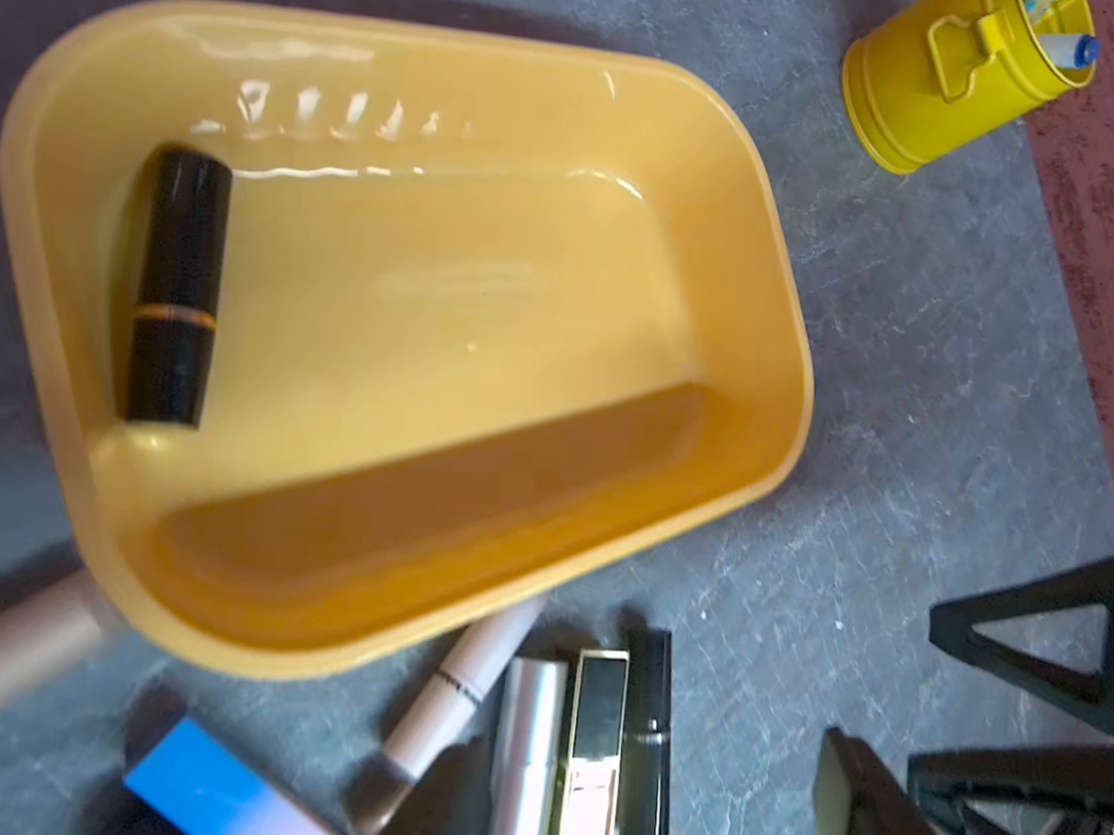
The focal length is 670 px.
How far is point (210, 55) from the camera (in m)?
0.182
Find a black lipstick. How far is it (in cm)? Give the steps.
Position in the image: (175, 289)
Endpoints: (164, 424), (192, 149)
Span in pixels = √((192 - 164)² + (424 - 149)²) = 276 px
Physical span ≈ 7.9 cm
Distance from the camera = focal length · physical span / span in pixels = 670 · 7.9 / 276 = 19.2 cm
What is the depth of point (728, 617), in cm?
32.7
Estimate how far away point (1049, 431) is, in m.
0.545
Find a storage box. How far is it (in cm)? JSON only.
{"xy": [786, 383], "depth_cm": 29.0}
